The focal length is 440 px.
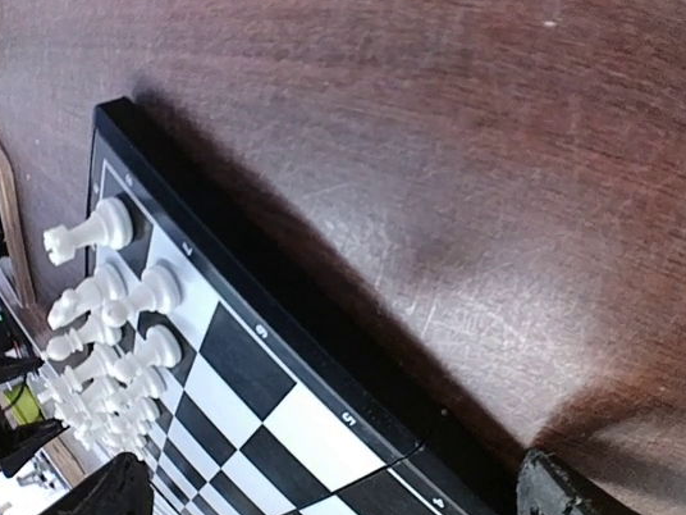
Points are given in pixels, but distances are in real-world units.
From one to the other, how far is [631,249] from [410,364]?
0.061m

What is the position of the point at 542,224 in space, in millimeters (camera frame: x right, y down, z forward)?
(38, -6, 76)

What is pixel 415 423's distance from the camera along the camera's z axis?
10.1cm

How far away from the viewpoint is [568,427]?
88 millimetres

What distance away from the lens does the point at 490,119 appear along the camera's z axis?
74 millimetres

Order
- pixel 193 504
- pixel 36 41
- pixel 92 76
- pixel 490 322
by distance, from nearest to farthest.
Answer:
1. pixel 490 322
2. pixel 92 76
3. pixel 36 41
4. pixel 193 504

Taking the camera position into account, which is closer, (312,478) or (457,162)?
(457,162)

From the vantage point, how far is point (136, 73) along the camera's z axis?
0.128 m

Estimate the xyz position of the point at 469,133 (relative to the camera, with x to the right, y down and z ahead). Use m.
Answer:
(0.024, -0.023, 0.078)

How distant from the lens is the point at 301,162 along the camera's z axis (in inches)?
4.07

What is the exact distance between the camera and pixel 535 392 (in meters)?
0.090

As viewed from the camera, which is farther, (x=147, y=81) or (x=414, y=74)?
(x=147, y=81)

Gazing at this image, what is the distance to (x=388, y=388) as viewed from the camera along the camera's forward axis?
0.340 feet

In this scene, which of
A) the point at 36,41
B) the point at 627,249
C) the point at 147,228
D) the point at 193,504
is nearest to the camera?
the point at 627,249

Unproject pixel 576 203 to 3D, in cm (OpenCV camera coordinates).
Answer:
(4.3, -1.0, 7.1)

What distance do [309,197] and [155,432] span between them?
0.183 m

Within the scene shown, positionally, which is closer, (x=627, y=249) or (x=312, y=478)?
(x=627, y=249)

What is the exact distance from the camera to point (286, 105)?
9.9 cm

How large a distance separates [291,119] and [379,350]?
62 mm

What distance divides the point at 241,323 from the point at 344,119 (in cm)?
5.9

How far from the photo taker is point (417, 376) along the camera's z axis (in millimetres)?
108

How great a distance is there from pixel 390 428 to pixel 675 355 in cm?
6.6

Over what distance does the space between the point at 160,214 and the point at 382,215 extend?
6.3cm
